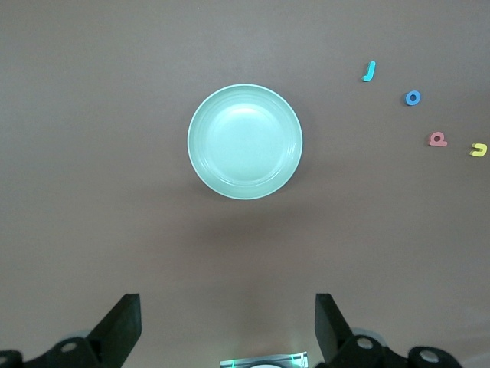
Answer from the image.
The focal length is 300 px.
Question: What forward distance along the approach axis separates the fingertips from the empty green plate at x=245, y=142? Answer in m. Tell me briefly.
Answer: Estimated 0.373 metres.

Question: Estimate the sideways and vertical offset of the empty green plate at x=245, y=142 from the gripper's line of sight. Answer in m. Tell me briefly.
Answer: Jog 0.006 metres to the right and 0.110 metres up.

